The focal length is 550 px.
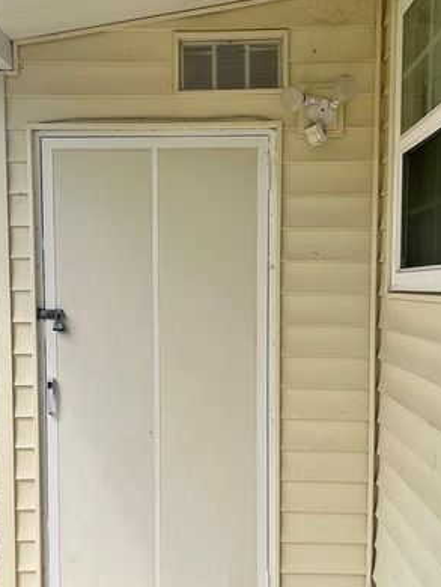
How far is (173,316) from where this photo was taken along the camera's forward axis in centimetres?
233

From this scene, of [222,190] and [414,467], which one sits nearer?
[414,467]

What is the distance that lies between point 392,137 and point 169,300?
1093mm

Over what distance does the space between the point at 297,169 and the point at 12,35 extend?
49.8 inches

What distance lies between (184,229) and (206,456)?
98 cm

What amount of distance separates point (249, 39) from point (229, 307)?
43.4 inches

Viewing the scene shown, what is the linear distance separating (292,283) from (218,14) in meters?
1.14

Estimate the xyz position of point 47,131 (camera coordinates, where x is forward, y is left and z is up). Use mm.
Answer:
(2324, 723, 669)

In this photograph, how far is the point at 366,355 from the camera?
2291 mm

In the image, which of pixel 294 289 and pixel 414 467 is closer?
pixel 414 467

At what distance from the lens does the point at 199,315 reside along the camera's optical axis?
2.33 meters

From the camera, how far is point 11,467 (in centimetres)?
231

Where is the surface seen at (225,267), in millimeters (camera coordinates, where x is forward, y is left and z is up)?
(2328, -18, 107)

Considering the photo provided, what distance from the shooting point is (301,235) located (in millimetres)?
2308

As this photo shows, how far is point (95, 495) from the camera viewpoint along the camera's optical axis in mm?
2324

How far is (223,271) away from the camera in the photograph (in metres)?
2.33

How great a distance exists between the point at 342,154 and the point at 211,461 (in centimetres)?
140

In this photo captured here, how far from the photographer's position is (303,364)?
2307 millimetres

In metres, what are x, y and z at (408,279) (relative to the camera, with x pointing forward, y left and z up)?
(1.94, -0.66, 0.05)

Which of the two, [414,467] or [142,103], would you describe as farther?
[142,103]

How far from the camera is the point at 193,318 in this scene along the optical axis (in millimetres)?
2332
